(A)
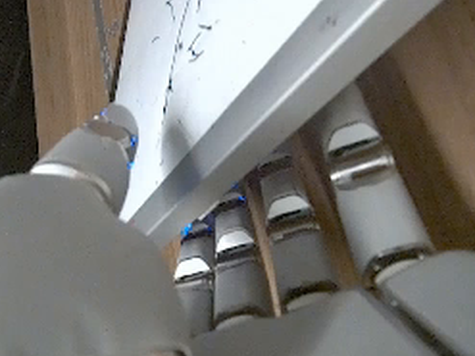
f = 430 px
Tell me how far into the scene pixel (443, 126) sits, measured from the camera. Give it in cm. I'd estimate 18.3 cm.
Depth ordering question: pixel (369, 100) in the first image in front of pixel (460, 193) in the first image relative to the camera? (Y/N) N
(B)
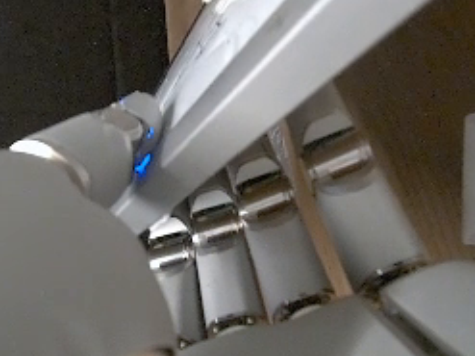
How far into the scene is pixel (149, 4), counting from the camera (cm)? Looks like 85.8 cm.
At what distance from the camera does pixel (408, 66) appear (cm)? The camera is 30.3 cm from pixel (408, 66).
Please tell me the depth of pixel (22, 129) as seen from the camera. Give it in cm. Roughly 60.2 cm from the viewpoint.
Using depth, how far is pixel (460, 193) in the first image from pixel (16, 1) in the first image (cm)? My estimate is 77.9 cm.
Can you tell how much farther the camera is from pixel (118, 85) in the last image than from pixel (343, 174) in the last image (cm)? Close to 61.2 cm.
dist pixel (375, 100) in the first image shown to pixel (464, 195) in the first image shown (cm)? 5.2 cm
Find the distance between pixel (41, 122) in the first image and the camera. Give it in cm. Approximately 60.0 cm.
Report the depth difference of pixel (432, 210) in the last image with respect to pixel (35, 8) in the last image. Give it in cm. Looks like -45.5 cm.
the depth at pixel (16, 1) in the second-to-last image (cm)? 72.3 cm.
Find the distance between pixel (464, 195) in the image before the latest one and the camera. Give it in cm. About 17.6 cm.
